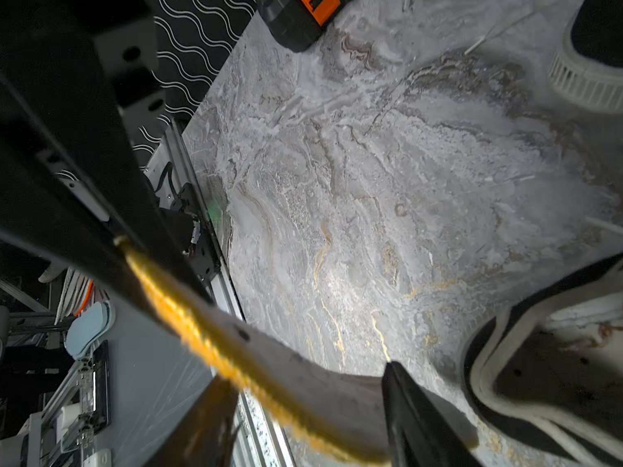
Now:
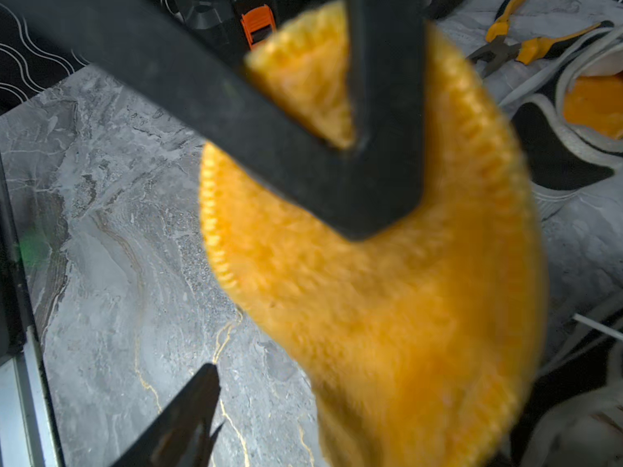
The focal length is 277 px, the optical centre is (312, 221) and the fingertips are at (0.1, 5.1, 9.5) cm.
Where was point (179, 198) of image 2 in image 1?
[282, 163]
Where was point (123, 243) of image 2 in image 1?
[255, 201]
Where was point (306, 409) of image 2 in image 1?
[377, 306]
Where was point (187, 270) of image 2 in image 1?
[293, 215]
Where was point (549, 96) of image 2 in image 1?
out of view
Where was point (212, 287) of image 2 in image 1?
[309, 225]
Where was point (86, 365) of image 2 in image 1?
[249, 277]
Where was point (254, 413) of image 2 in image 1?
[342, 307]
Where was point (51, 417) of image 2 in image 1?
[238, 304]
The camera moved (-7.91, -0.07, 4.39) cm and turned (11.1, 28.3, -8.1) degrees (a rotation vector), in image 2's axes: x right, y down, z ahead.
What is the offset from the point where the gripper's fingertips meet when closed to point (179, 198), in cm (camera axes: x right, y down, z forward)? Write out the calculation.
Match in image 1: (282, 163)
Lens distortion: small
With the camera's turn undone = (282, 163) rotated by (-11.1, -28.3, 8.1) degrees = (132, 197)
Disparity in x = 132 − 179 = -47 px
Pixels from centre = 132 − 312 = -180 px
Depth = (focal length × move right − pixels from centre × move ahead) / disparity = (277 × (-7.91) − (-180) × 4.39) / (-47) = (-2191.07 − (-790.2)) / (-47) = -1400.87 / (-47) = 29.8 cm
Right of the camera ≈ -14.3 cm
Down from the camera ≈ -2.3 cm
Offset = (right, down, depth) − fingertips = (-14.3, -2.3, 29.8) − (0.1, 5.1, 9.5) = (-14.4, -7.4, 20.3) cm
Between the fingers? no
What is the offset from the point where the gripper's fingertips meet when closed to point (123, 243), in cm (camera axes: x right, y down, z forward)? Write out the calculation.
Match in image 1: (255, 201)
Lens distortion: small
With the camera's turn undone = (255, 201) rotated by (-11.1, -28.3, 8.1) degrees = (80, 236)
Disparity in x = 80 − 123 = -43 px
Pixels from centre = 80 − 312 = -232 px
Depth = (focal length × move right − pixels from centre × move ahead) / disparity = (277 × (-7.91) − (-232) × 4.39) / (-43) = (-2191.07 − (-1018.48)) / (-43) = -1172.59 / (-43) = 27.3 cm
Right of the camera ≈ -18.6 cm
Down from the camera ≈ 2.0 cm
Offset = (right, down, depth) − fingertips = (-18.6, 2.0, 27.3) − (0.1, 5.1, 9.5) = (-18.7, -3.1, 17.8) cm
Between the fingers? no
